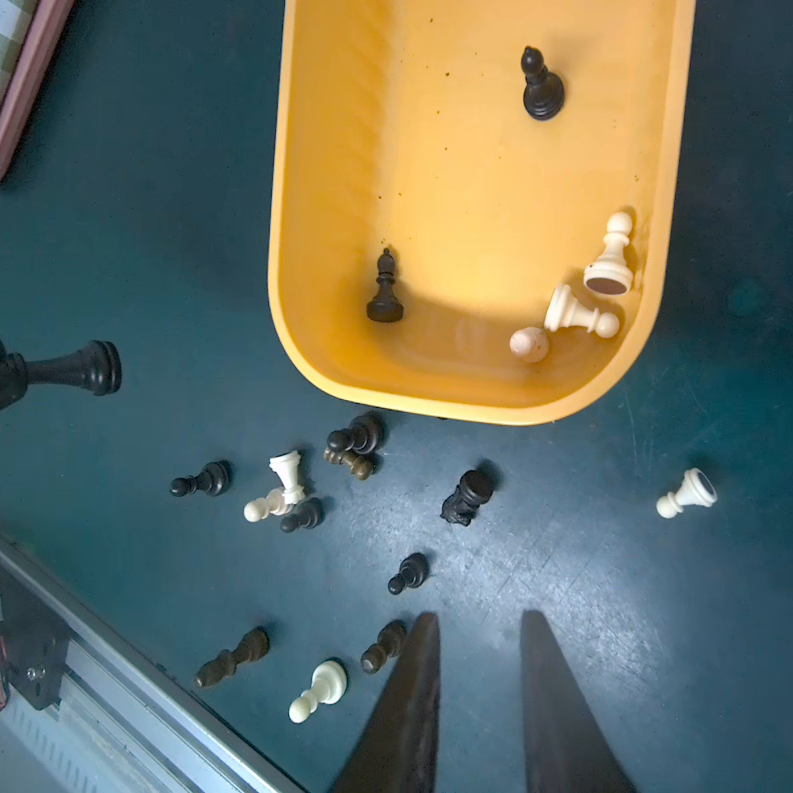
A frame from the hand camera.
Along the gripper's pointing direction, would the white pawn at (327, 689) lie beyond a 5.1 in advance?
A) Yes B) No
B) No

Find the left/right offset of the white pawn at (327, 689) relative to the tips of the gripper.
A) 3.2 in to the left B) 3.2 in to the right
A) 3.2 in to the left

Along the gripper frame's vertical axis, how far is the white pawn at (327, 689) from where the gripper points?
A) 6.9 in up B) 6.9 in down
B) 6.9 in down

